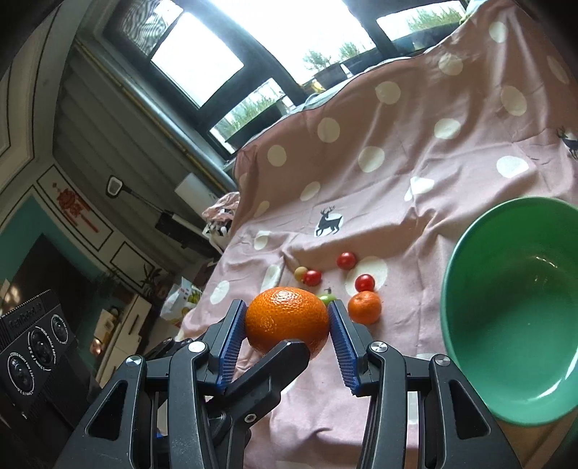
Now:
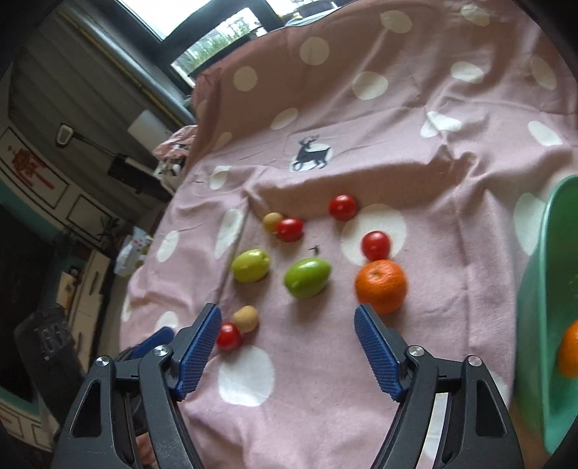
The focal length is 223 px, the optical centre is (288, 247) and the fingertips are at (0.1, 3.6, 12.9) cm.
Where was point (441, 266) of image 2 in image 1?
[408, 292]
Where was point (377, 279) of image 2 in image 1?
[359, 301]
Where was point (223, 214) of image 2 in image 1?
[266, 268]
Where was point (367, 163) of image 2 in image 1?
[362, 228]
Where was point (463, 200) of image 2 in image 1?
[420, 246]
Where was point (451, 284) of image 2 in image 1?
[412, 303]
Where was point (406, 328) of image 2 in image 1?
[382, 334]
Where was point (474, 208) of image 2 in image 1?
[428, 250]
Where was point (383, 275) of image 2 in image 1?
[362, 299]
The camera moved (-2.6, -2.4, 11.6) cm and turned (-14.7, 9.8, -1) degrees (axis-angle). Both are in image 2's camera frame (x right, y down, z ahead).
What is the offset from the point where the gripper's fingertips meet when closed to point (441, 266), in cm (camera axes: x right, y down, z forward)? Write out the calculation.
Match in image 1: (408, 292)
Lens distortion: too large to triangulate
Depth ≈ 15.5 cm
Right of the camera ≈ 13.0 cm
Down from the camera ≈ 1.6 cm
From the fingertips = (right, down, depth) - fingertips = (13.0, 1.6, 15.5) - (0.1, 3.6, 12.9) = (12.9, -2.0, 2.6) cm
Between the fingers? no
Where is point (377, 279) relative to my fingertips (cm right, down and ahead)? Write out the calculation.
Match in image 1: (359, 301)
Lens distortion: small
Without the rotation = (359, 301) rotated by (14.7, -9.8, 1) degrees = (317, 243)
Parallax in x = 317 - 377 = -60 px
Pixels from centre = 317 - 288 = 29 px
Depth = (focal length · move right - pixels from centre · move ahead) / parallax = (223 · (-2.6) - 29 · 11.6) / (-60) = (-579.8 - 336.4) / (-60) = -916.2 / (-60) = 15.3 cm
Right of the camera ≈ 6.6 cm
Down from the camera ≈ 2.3 cm
From the fingertips = (right, down, depth) - fingertips = (6.6, 2.3, 15.3) - (0.1, 3.6, 12.9) = (6.5, -1.3, 2.4) cm
Between the fingers? no
